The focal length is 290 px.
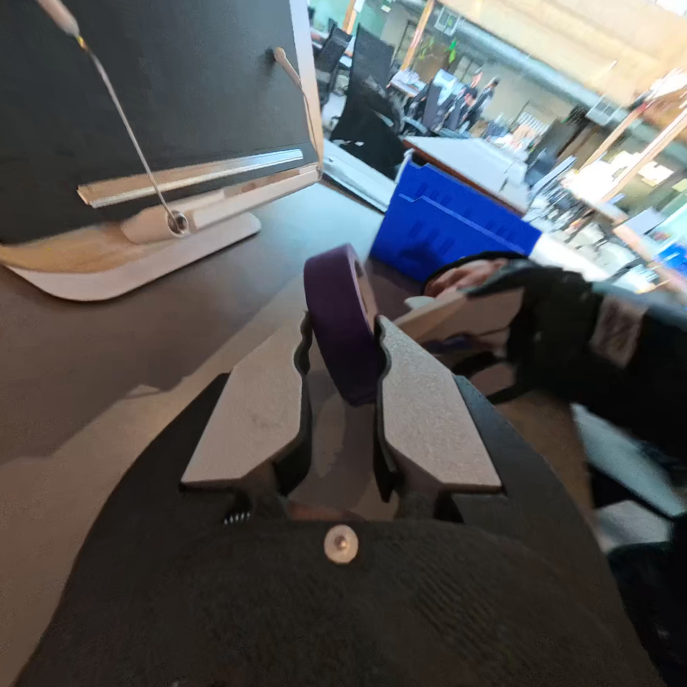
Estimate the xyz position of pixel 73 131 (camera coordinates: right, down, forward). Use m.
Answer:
(-0.114, -0.089, 0.121)

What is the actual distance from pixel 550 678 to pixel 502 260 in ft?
0.834

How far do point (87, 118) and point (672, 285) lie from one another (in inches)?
114.29

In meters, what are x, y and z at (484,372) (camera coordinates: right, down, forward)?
(0.095, 0.019, 0.193)

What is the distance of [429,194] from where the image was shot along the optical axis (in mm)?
517

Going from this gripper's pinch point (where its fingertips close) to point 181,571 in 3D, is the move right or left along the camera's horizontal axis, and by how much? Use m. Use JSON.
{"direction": "left", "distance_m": 0.026}

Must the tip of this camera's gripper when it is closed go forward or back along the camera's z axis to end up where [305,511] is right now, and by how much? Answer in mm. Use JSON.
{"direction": "forward", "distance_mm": 20}

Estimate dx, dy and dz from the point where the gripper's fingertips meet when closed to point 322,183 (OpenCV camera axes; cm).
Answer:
(-3.9, -28.4, 38.6)

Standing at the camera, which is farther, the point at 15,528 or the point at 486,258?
the point at 486,258

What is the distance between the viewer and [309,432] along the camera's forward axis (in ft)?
0.263

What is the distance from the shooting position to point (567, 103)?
485.2cm

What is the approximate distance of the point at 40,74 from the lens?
11.1 centimetres

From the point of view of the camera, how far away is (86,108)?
0.408ft

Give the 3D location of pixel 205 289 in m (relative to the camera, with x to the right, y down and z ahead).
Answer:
(-0.123, -0.048, 0.257)

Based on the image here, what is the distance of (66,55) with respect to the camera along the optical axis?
0.116m

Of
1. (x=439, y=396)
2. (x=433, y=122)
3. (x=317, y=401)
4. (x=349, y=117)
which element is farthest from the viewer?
(x=433, y=122)

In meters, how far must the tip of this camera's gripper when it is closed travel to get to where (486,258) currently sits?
0.165

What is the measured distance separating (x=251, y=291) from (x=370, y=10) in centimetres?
706.9

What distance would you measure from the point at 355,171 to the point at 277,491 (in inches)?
26.51

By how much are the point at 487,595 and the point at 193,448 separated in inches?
2.58

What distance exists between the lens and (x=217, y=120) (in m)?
0.188

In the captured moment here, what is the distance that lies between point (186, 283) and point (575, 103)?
726.7 cm

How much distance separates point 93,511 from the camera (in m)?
0.138

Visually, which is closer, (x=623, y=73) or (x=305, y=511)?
(x=305, y=511)

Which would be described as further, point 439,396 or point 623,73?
point 623,73

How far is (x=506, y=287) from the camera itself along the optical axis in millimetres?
172

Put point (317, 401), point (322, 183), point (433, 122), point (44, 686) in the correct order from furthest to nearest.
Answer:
1. point (433, 122)
2. point (322, 183)
3. point (317, 401)
4. point (44, 686)
